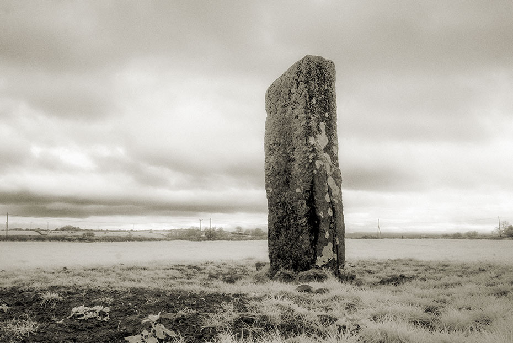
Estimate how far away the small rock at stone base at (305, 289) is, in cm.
452.9
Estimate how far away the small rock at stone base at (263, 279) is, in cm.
605.7
